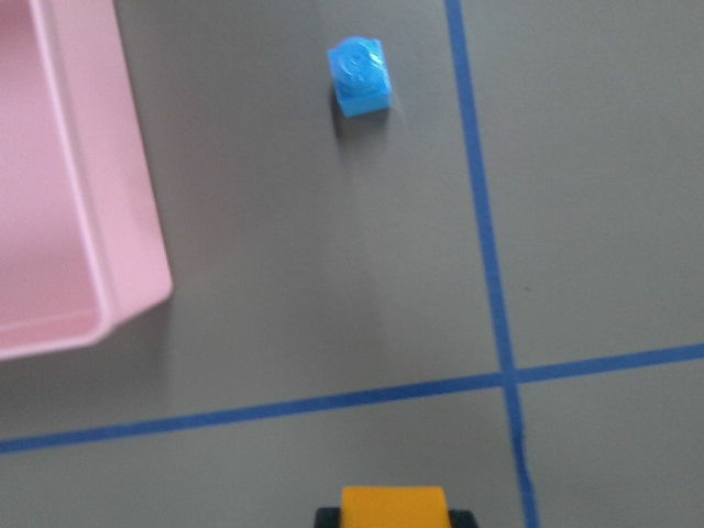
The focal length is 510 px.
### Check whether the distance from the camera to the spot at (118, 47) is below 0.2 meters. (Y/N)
N

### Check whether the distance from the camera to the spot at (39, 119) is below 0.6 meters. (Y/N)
Y

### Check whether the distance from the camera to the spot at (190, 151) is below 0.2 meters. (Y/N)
N

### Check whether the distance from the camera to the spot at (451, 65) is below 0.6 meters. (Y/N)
Y

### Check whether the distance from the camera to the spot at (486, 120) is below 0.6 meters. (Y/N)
Y

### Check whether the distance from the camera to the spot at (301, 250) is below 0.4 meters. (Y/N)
Y

